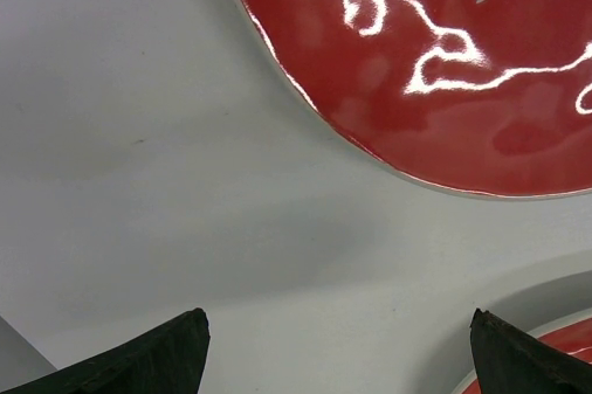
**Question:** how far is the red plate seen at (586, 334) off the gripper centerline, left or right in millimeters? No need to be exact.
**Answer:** The sideways correction needed to align the end effector with the red plate seen at (586, 334) is 124 mm right.

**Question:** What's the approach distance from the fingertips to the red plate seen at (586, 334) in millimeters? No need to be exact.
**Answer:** Depth-wise, along the approach, the red plate seen at (586, 334) lies in front of the fingers by 40 mm.

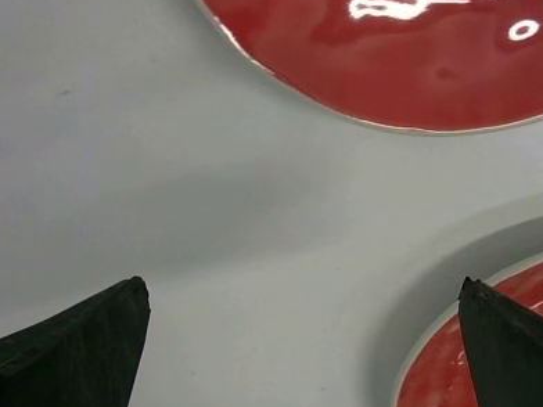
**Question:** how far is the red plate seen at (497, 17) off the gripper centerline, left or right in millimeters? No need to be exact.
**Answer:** The sideways correction needed to align the end effector with the red plate seen at (497, 17) is 69 mm right.

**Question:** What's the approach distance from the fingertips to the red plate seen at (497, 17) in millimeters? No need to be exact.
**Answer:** Depth-wise, along the approach, the red plate seen at (497, 17) lies in front of the fingers by 99 mm.

